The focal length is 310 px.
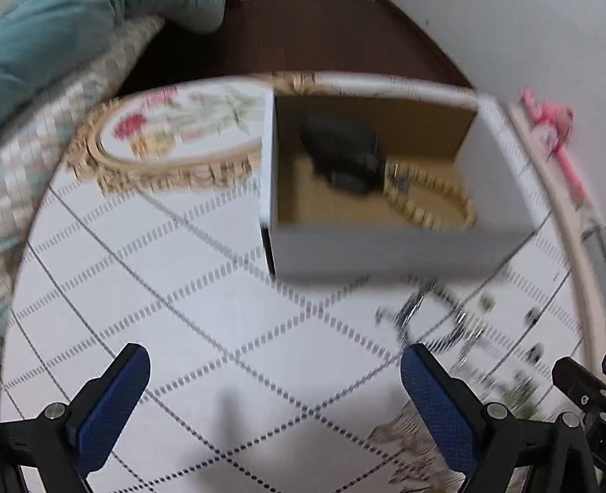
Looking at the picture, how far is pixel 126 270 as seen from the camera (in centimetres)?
21.1

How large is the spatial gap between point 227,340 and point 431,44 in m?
1.608

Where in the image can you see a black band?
(340, 152)

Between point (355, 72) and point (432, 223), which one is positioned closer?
point (432, 223)

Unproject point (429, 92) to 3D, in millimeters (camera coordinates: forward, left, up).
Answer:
(326, -162, 191)

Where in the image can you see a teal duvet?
(21, 47)

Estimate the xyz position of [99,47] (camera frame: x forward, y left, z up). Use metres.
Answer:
(0.369, 0.348, 0.362)

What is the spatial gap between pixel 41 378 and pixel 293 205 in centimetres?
25.4

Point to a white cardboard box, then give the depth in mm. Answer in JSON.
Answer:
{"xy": [380, 251], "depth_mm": 179}

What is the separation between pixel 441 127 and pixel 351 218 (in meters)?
0.116

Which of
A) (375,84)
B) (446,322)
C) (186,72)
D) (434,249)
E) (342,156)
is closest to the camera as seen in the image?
(434,249)

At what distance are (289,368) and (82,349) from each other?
0.157 metres

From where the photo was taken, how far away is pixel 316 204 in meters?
0.239

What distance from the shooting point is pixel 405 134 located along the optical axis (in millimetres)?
241

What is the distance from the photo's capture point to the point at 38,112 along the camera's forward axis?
0.945ft

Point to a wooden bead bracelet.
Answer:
[436,206]

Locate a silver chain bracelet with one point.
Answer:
(430,321)

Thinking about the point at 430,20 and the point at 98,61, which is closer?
the point at 98,61

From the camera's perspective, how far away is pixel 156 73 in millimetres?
1086

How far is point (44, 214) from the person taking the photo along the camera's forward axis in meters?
0.234

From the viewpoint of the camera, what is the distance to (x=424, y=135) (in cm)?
24.2

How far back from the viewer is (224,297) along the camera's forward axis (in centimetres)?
20.5
